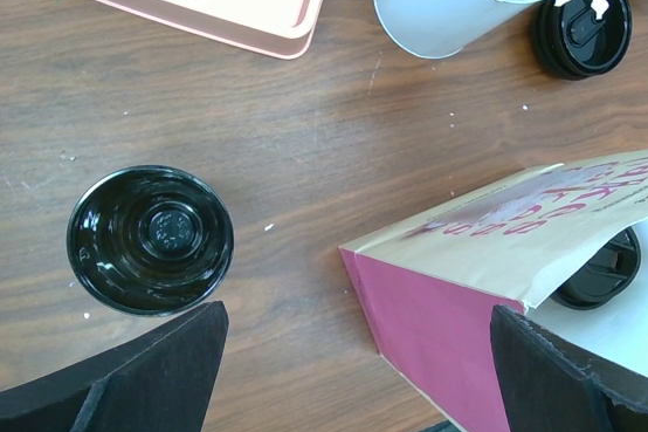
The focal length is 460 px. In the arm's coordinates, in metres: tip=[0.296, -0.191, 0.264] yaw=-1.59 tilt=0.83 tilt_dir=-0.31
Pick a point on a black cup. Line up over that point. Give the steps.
Black cup: at (149, 231)
Going straight down, the gripper lands at: (276, 247)
Offset right in the picture: about -0.095 m
Offset up in the picture: about 0.014 m
Picture right, in the arm's axes = (cos(yaw), sin(yaw)) = (cos(-1.59), sin(-1.59)) = (-0.019, -1.000)
Picture up, in the arm's axes = (-sin(yaw), cos(yaw)) = (1.000, -0.019)
Move = offset right * picture right + offset up * picture up = -0.095 * (-0.019, -1.000) + 0.014 * (1.000, -0.019) = (0.016, 0.095) m
Target = tip + move = (0.296, -0.191) + (0.016, 0.095) = (0.312, -0.096) m
Distance to move = sqrt(0.016^2 + 0.095^2) = 0.096 m
Already lined up (within 0.02 m)? 0.096 >= 0.02, so no
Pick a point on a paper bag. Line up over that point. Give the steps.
Paper bag: at (505, 242)
Going straight down, the gripper lands at: (276, 247)
Offset right in the picture: about 0.086 m
Offset up in the picture: about 0.017 m
Picture right, in the arm's axes = (cos(yaw), sin(yaw)) = (cos(-1.59), sin(-1.59)) = (-0.019, -1.000)
Picture up, in the arm's axes = (-sin(yaw), cos(yaw)) = (1.000, -0.019)
Move = offset right * picture right + offset up * picture up = 0.086 * (-0.019, -1.000) + 0.017 * (1.000, -0.019) = (0.015, -0.086) m
Target = tip + move = (0.296, -0.191) + (0.015, -0.086) = (0.311, -0.277) m
Distance to move = sqrt(0.015^2 + (-0.086)^2) = 0.087 m
Already lined up (within 0.02 m)? 0.087 >= 0.02, so no
